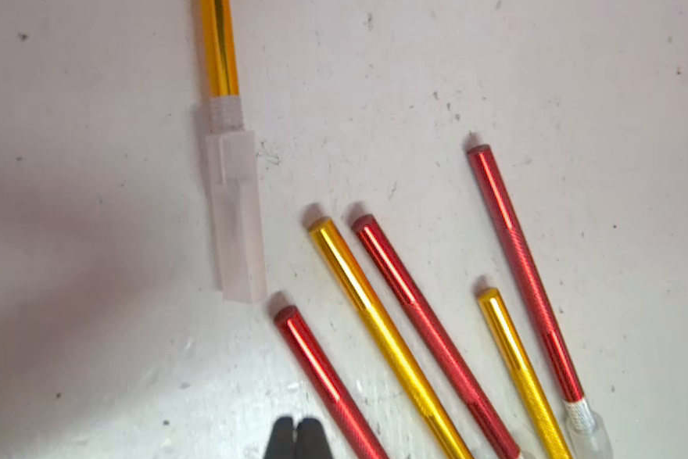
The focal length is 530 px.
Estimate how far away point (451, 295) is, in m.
0.173
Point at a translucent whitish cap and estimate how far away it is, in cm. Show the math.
Position in the image: (230, 146)
Edges: (226, 96), (241, 301)
Size in pixels = √((241 − 226)² + (301 − 96)²) = 206 px
Physical size ≈ 5.1 cm
Distance from the camera = focal length × physical size / size in pixels = 530 × 5.1 / 206 = 13.1 cm
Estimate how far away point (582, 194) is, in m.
0.204
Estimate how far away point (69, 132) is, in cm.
12.2
